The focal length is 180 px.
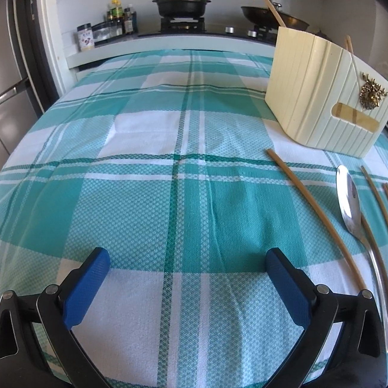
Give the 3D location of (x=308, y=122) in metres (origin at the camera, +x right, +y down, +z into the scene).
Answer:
(0.122, -0.076, 0.157)

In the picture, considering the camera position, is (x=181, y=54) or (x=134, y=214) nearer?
(x=134, y=214)

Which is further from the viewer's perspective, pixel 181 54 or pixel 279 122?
pixel 181 54

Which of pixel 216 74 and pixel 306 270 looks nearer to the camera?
pixel 306 270

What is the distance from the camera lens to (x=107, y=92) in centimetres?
25.7

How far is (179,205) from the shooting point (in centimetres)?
13.0

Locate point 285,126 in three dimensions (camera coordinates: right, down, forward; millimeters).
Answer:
(108, -80, 189)

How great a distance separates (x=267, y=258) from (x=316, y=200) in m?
0.078

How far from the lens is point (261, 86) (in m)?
0.276

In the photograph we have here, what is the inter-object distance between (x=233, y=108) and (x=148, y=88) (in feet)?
0.450

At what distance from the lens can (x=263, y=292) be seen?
0.095 metres

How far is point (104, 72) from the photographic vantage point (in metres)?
0.339

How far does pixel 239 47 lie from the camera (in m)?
0.427

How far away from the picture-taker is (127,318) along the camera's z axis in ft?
0.272

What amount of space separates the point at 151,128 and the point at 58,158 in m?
0.110

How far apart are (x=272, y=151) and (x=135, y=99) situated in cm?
19.5

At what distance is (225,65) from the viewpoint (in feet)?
1.131

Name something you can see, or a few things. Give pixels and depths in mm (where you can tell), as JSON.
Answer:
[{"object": "black pot", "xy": [181, 7]}, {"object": "cream ribbed utensil holder", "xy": [322, 99], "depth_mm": 130}, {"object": "metal spoon", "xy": [350, 203]}]
